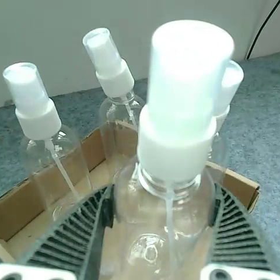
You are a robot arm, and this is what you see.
How far are the cardboard box at 16,211 and the spot at pixel 193,134 from each other?
Answer:
about 19.5cm
How far are the spot at pixel 277,64 and the spot at pixel 270,226 from each other?
Answer:
about 31.3cm
How far are the spot at pixel 223,18 and the spot at pixel 134,212 from each other?
Answer:
about 37.7cm
How far are the spot at pixel 277,167 and the spot at pixel 70,239 from each other?
Answer:
about 24.5cm
Looking at this photo, is the spot at pixel 223,18 or the cardboard box at 16,211 farther from where the picture was taken?
Answer:
the spot at pixel 223,18
Identify the one closer to the camera: the spot at pixel 134,212 or the spot at pixel 193,134.
Answer:
the spot at pixel 193,134
Please report the distance between the lens and the spot at pixel 70,239.
Answer:
about 8.6cm
